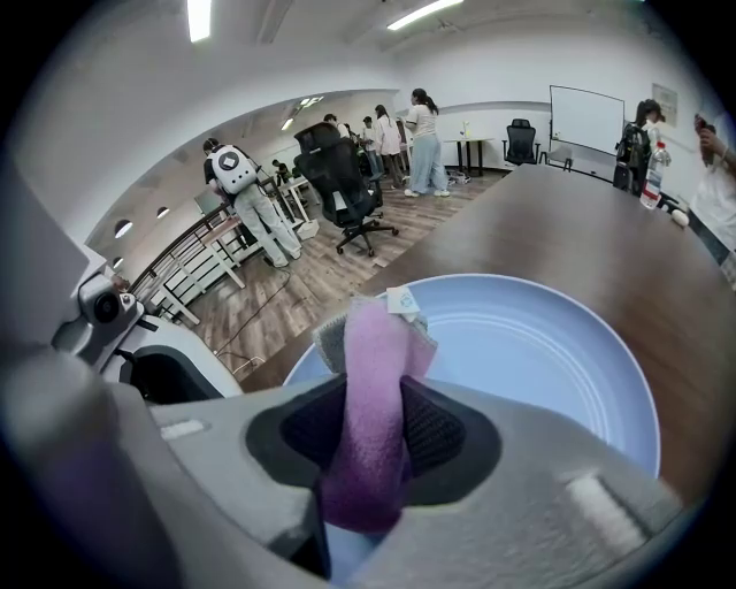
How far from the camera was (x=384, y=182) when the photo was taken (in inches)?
156.73

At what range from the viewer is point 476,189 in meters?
2.458

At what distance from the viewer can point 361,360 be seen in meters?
0.098

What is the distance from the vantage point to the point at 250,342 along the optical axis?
1.275 m

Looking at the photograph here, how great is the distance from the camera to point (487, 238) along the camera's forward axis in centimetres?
21.5

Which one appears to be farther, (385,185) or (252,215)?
(385,185)

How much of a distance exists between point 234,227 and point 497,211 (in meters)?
2.303

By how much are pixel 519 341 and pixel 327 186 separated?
5.090 feet

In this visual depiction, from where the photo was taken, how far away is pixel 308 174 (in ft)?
4.007

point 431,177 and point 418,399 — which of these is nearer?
point 418,399

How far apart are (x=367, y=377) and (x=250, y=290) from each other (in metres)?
2.324

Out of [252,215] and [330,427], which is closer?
[330,427]

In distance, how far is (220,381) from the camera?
8.3 cm

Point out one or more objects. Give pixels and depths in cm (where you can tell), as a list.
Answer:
- cloth (375,346): 10.0 cm
- plate (542,356)

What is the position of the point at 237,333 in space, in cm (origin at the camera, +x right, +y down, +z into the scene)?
(-128.2, 42.6, 139.8)

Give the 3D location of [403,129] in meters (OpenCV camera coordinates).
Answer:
(0.835, -4.209, 3.606)

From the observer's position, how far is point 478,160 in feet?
9.664

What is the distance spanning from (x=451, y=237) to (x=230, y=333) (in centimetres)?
198.7
